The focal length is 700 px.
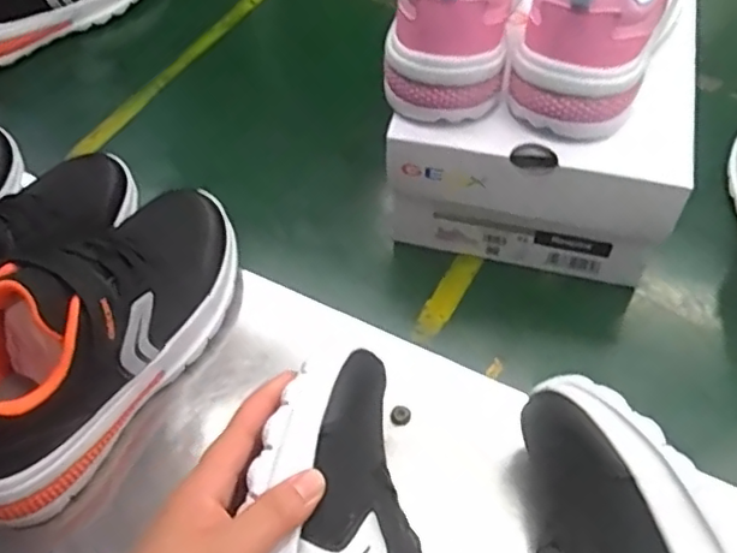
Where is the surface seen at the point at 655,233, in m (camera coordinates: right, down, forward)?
(0.186, -0.028, 0.456)

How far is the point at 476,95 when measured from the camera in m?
0.437

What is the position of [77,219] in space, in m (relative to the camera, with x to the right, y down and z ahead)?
(-0.188, -0.037, 0.446)

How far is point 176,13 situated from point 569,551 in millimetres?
702

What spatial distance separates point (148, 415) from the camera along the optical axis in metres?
0.438

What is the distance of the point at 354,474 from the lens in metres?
0.330

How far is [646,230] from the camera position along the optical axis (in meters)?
0.456

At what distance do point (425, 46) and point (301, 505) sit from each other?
270 mm

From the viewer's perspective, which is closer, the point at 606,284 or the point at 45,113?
the point at 606,284

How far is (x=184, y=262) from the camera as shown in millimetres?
431

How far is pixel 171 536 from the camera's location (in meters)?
0.292

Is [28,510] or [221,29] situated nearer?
[28,510]

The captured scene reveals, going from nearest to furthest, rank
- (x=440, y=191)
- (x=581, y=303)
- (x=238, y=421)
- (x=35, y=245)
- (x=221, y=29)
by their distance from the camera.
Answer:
1. (x=238, y=421)
2. (x=35, y=245)
3. (x=440, y=191)
4. (x=581, y=303)
5. (x=221, y=29)

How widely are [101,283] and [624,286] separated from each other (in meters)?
0.359

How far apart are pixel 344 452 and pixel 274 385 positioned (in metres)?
0.047

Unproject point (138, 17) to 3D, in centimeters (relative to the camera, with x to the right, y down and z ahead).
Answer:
(-24.8, -28.0, 74.1)

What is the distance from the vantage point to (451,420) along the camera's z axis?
448 millimetres

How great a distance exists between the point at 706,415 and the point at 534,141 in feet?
1.549

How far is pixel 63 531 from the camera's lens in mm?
410

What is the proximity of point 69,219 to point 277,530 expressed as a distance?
25.9 cm

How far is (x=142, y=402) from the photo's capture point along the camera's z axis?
16.70 inches

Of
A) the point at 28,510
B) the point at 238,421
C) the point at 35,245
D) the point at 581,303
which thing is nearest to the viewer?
the point at 238,421

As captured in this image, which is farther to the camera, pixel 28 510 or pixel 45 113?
pixel 45 113
